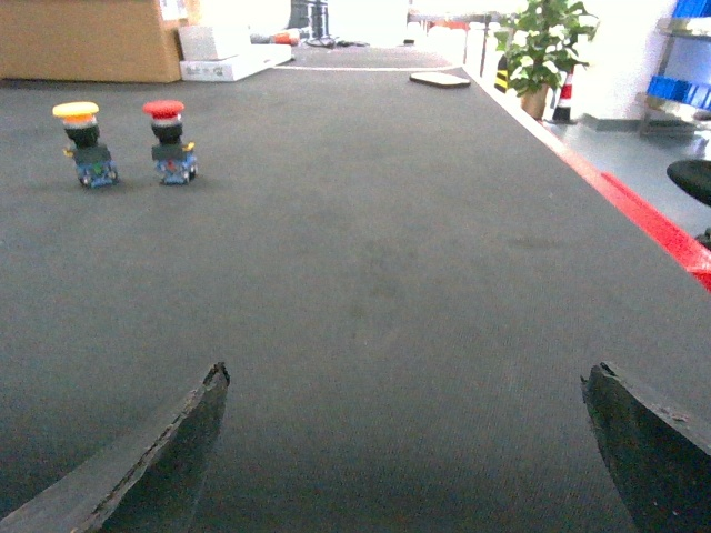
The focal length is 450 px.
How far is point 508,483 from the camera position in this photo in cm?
20.0

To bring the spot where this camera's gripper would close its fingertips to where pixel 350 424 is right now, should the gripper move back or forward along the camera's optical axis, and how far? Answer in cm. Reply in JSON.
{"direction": "forward", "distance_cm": 12.0}

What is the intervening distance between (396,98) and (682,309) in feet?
2.573

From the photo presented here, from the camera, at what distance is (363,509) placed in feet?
0.631

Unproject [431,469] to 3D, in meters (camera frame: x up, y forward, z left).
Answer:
(-0.089, 0.204, -0.031)

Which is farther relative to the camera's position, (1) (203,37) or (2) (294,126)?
(1) (203,37)

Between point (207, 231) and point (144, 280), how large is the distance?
81mm

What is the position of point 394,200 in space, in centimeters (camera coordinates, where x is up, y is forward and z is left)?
(7.5, 44.5, -3.2)

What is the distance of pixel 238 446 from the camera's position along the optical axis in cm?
21.2

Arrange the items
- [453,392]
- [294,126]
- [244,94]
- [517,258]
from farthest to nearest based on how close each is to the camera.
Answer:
[244,94] > [294,126] > [517,258] > [453,392]

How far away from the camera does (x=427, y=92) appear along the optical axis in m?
1.014

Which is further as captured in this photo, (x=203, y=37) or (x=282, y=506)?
(x=203, y=37)

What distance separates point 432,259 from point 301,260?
10.0cm

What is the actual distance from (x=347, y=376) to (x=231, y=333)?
3.05 inches

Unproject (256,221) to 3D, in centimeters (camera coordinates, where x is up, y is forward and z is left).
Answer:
(4.9, 39.7, 9.5)

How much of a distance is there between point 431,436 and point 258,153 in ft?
1.528

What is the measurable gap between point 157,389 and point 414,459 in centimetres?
13.8

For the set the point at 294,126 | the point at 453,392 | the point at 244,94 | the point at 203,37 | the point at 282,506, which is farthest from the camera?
the point at 203,37

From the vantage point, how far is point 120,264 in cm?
33.3

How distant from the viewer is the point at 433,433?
21.7cm

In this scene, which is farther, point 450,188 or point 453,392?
point 450,188

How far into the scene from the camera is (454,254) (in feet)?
1.150

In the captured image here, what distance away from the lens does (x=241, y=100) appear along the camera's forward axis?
902mm

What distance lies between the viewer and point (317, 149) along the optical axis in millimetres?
607

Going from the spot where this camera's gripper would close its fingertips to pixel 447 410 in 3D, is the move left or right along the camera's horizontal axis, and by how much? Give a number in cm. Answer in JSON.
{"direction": "right", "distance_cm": 3.4}

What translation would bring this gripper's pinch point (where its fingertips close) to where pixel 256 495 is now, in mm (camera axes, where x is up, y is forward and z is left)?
(-74, 95, 56)

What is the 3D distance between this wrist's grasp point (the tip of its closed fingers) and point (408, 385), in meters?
0.142
